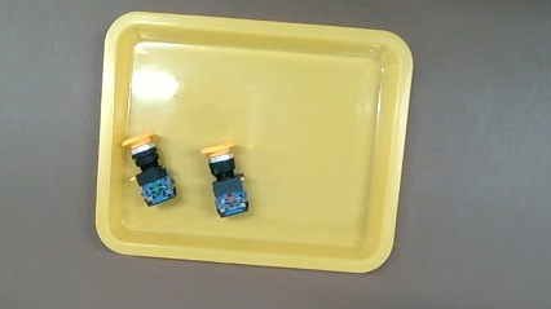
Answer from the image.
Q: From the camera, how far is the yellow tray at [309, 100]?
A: Depth: 57.0 centimetres.
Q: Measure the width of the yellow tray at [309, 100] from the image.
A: About 33.3 centimetres, judging by the image.
